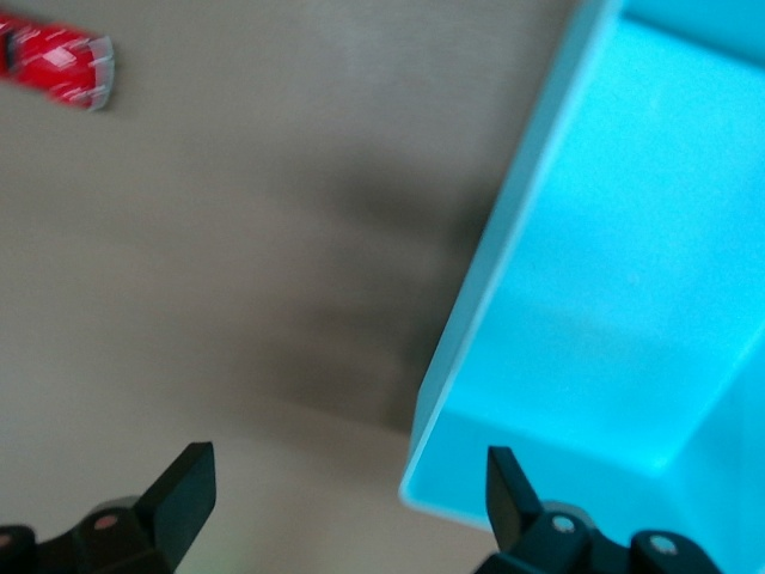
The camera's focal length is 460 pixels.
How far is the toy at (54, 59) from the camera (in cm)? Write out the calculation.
Real size ≈ 4.5 cm
Opposite edges: (46, 95), (62, 25)
Apparent size = √((62 − 46)² + (95 − 25)²) = 72 px
Depth = focal length × real size / apparent size = 460 × 4.5 / 72 = 28.8 cm
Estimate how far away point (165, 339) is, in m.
0.373
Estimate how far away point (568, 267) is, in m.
0.327
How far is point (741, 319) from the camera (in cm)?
33.1
